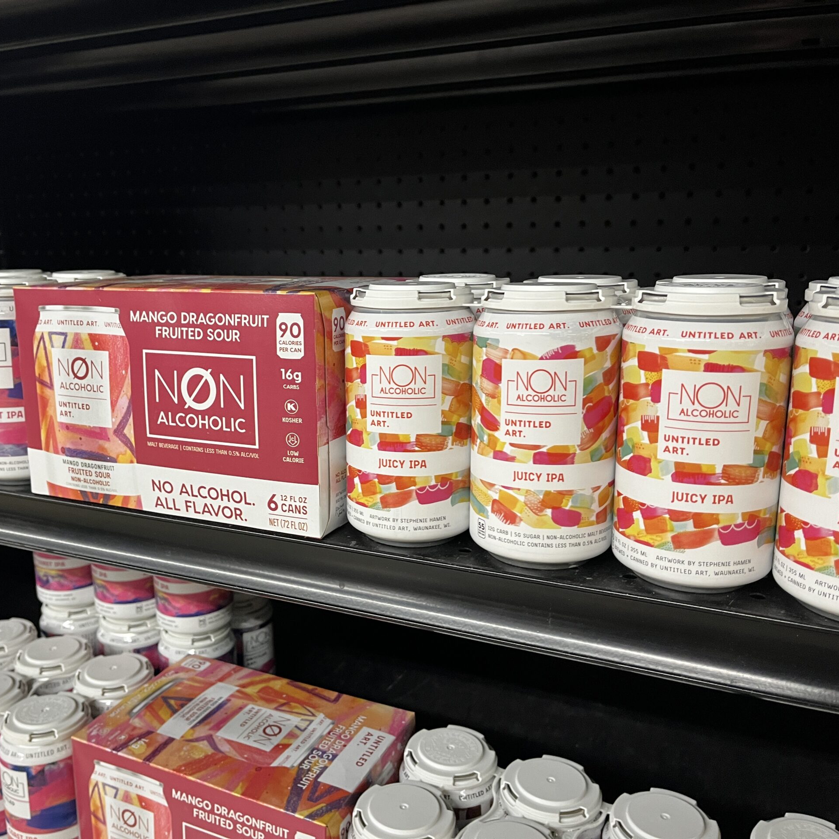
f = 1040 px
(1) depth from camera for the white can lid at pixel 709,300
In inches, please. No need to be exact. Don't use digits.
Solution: Seventeen inches
